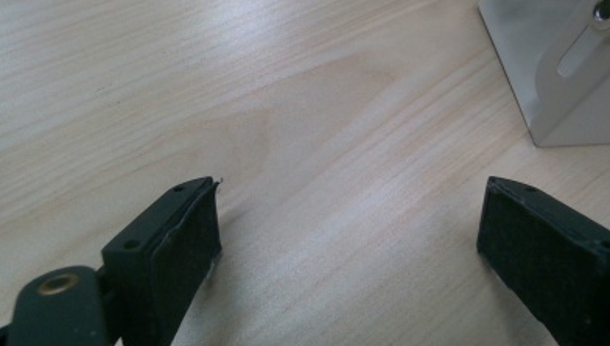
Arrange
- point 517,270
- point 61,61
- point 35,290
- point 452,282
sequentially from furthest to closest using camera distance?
point 61,61 → point 452,282 → point 517,270 → point 35,290

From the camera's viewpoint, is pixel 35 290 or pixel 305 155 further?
pixel 305 155

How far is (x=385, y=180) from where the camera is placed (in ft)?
0.374

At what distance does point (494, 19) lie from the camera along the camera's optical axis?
0.151 metres

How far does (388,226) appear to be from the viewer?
0.348 feet

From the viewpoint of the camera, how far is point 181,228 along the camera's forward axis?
0.227 ft

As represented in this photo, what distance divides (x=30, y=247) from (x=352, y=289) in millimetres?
99

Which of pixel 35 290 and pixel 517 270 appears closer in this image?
pixel 35 290

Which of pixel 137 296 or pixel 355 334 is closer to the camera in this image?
pixel 137 296

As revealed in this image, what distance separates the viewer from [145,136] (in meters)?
0.125

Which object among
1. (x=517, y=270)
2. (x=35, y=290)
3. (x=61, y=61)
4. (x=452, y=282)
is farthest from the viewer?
(x=61, y=61)

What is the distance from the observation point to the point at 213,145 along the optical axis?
0.123 meters

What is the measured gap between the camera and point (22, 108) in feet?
0.435

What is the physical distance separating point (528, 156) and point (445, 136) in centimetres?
2.9

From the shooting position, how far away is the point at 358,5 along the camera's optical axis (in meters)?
0.160

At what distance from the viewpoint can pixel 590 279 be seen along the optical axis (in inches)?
2.15

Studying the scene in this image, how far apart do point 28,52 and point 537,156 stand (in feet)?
0.685

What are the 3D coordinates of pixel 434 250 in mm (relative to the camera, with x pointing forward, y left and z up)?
(102, -40, -24)

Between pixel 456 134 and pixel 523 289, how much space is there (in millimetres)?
64

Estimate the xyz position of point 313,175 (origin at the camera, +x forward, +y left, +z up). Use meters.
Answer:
(0.116, -0.003, -0.001)

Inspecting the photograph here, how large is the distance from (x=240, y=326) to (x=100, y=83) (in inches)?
4.39

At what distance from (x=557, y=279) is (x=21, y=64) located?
19.7 centimetres

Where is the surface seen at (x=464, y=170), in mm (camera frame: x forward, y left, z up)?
(115, -55, 1)
